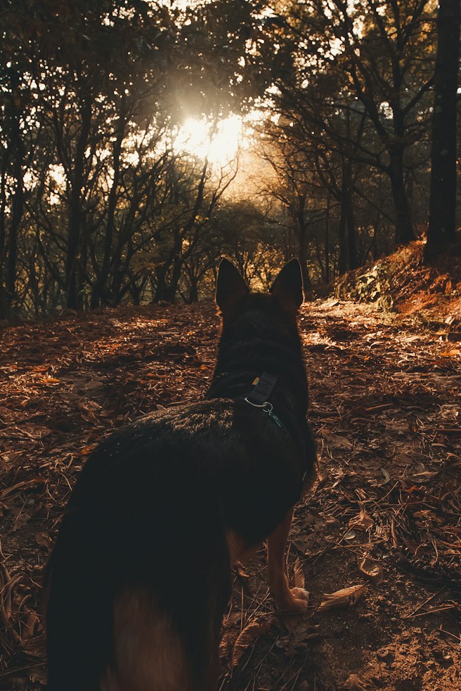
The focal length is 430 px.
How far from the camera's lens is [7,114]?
602 inches

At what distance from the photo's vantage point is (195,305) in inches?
529

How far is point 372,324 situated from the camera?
7.45 metres

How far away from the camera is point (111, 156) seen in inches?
734

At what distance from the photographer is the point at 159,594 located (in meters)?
1.42

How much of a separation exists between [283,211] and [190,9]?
26685mm

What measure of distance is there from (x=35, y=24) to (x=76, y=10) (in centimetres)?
54

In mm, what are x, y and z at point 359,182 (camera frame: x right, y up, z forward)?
(7940, 9959, 25577)

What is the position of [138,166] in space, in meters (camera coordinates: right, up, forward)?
(-3.84, 7.66, 18.80)

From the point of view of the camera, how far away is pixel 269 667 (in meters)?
1.95

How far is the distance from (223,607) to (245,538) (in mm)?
259

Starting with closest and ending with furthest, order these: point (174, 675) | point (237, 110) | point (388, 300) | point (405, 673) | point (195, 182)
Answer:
1. point (174, 675)
2. point (405, 673)
3. point (388, 300)
4. point (237, 110)
5. point (195, 182)

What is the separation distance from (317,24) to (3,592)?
15479 mm

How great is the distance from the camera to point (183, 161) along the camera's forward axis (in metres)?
23.6

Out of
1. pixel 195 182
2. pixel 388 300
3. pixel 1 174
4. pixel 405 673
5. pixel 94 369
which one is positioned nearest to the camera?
pixel 405 673

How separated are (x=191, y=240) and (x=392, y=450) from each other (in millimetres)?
24719

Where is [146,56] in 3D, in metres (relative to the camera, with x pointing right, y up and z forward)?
(-1.24, 4.39, 6.63)

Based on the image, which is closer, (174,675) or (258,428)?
(174,675)

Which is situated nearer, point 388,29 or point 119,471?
point 119,471

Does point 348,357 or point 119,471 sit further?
point 348,357

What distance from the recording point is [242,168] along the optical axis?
82.2ft

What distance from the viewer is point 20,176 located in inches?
699

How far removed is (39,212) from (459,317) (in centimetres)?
2013
